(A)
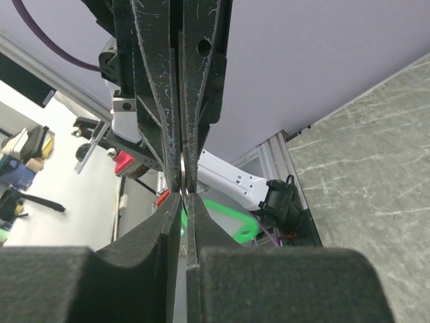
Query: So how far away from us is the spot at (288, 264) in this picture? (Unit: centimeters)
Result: 3.3 cm
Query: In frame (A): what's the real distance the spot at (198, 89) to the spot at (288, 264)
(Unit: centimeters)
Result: 13.6 cm
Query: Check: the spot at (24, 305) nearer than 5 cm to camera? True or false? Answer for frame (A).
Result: true
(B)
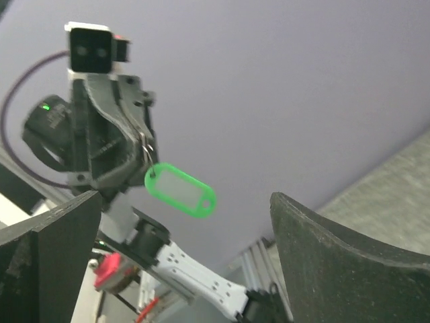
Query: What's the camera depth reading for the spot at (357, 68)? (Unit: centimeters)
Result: 73.6 cm
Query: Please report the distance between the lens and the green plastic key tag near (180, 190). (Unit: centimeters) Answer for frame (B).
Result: 17.5 cm
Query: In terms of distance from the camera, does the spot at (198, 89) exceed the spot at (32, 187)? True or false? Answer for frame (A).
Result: false
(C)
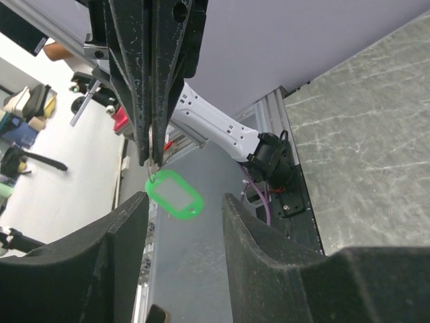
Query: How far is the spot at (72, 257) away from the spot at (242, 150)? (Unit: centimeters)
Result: 52.1 cm
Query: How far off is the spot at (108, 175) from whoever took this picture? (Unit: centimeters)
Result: 296.0 cm
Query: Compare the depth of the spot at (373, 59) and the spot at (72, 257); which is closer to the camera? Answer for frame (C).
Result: the spot at (72, 257)
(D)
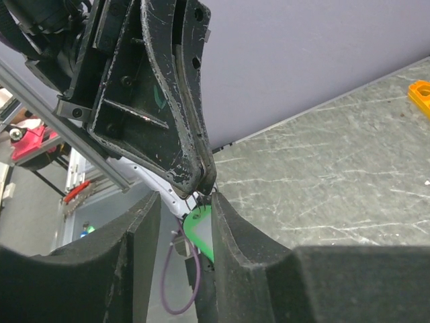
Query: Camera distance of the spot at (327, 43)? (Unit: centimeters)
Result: 76.5 cm
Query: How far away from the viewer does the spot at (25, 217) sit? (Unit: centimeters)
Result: 225.2 cm
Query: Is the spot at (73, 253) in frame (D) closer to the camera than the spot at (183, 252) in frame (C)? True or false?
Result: true
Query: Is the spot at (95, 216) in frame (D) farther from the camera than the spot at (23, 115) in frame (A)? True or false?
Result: false
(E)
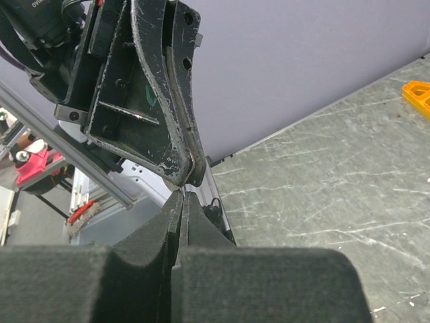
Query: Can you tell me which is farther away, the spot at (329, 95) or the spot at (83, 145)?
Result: the spot at (329, 95)
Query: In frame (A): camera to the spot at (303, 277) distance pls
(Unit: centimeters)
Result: 3.2 cm
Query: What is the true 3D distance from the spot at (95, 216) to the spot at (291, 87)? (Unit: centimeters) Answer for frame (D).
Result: 72.5 cm
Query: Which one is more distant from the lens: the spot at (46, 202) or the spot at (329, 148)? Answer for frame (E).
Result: the spot at (46, 202)
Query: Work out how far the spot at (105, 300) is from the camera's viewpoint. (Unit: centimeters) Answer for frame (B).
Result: 300.8 cm
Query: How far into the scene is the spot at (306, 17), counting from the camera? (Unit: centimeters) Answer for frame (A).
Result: 65.9 cm
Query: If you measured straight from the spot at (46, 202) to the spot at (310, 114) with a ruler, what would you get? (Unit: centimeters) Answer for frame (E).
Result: 161.7 cm
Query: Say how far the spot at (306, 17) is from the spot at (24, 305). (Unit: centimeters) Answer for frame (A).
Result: 74.7 cm
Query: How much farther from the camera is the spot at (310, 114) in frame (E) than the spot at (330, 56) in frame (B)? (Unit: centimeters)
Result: 17.8 cm
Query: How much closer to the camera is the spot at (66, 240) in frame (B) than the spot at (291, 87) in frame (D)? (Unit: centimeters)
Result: 72.9 cm
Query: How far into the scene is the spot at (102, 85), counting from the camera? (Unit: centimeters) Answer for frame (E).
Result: 17.1 cm
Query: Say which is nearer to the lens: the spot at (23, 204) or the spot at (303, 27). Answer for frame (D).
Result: the spot at (303, 27)
